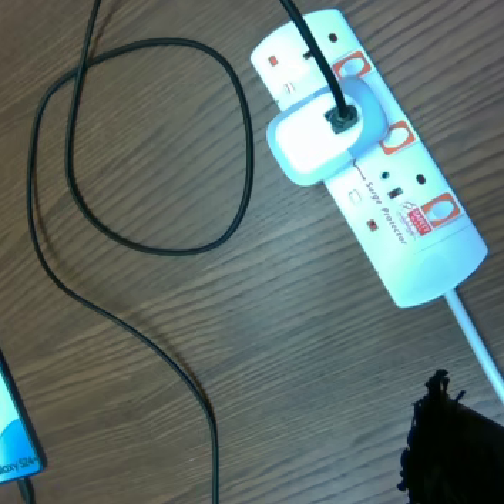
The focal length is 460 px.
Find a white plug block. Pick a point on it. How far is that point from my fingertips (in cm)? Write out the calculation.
Where the fingertips would meet: pixel (191, 415), depth ~ 9.5 cm
White plug block: pixel (422, 242), depth ~ 29.3 cm
Forward = object depth - fingertip depth = 29.3 - 9.5 = 19.8 cm
Right of the fingertips ~ 14.6 cm
Down from the fingertips ~ -3.7 cm
Total distance = sqrt(forward**2 + right**2 + down**2) = sqrt(19.8**2 + 14.6**2 + (-3.7)**2) = 24.9 cm
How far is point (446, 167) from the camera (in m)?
0.307
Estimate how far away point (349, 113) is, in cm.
26.5
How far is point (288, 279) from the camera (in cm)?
35.3
